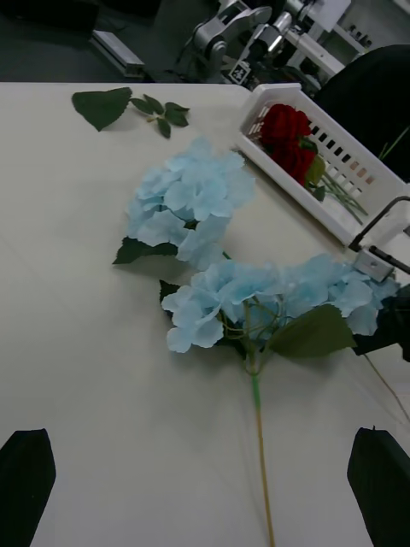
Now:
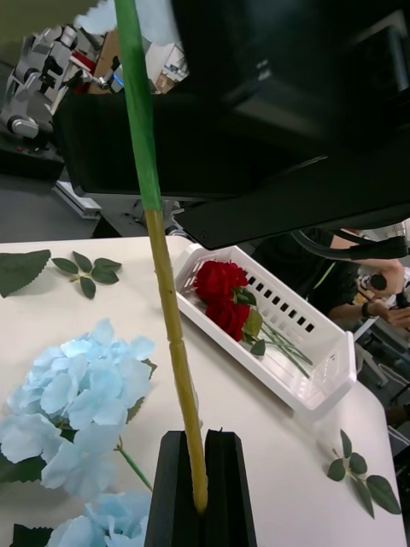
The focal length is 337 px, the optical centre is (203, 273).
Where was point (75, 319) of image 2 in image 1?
[159, 154]
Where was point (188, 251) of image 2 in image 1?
[257, 92]
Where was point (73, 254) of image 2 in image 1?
[145, 97]
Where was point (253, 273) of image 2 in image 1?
[317, 122]
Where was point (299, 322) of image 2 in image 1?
[359, 174]
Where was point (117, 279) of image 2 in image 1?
[187, 123]
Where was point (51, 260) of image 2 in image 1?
[130, 100]
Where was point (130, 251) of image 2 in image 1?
[194, 97]
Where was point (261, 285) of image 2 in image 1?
[325, 134]
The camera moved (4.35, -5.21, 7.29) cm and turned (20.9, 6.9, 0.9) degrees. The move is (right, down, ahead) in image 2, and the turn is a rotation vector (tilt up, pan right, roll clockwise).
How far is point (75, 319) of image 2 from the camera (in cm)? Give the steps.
Match in image 1: (159, 154)
Lens distortion: small
With the camera's turn undone = (159, 154) rotated by (-20.9, -6.9, -0.9) degrees = (119, 281)
Shift in x = 119 - 75 = 44 px
Pixels from centre = 119 - 203 = -84 px
Depth = (focal length * move right - pixels from centre * move ahead) / shift = (337 * 4.35 - (-84) * 7.29) / 44 = (1465.95 - (-612.36)) / 44 = 2078.31 / 44 = 47.2 cm
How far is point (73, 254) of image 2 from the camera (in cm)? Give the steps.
Match in image 1: (145, 97)
Lens distortion: small
With the camera's turn undone = (145, 97) rotated by (-20.9, -6.9, -0.9) degrees = (109, 232)
Shift in x = 109 - 73 = 36 px
Pixels from centre = 109 - 203 = -94 px
Depth = (focal length * move right - pixels from centre * move ahead) / shift = (337 * 4.35 - (-94) * 7.29) / 36 = (1465.95 - (-685.26)) / 36 = 2151.21 / 36 = 59.8 cm
